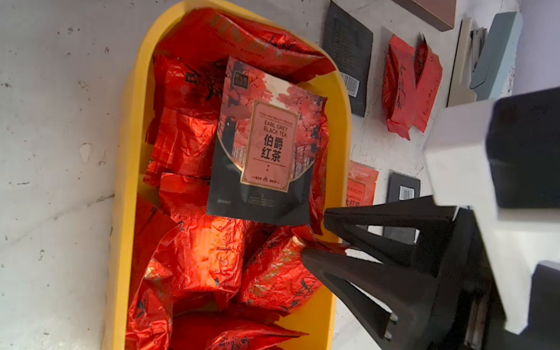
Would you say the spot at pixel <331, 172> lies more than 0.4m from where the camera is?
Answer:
No.
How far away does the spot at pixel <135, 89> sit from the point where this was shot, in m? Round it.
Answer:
0.15m.
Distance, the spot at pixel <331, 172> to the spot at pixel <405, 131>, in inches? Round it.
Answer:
8in.
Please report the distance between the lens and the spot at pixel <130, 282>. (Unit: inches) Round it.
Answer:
6in.
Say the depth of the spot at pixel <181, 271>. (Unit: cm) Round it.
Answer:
20cm.
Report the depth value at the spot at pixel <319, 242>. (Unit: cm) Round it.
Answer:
23cm.
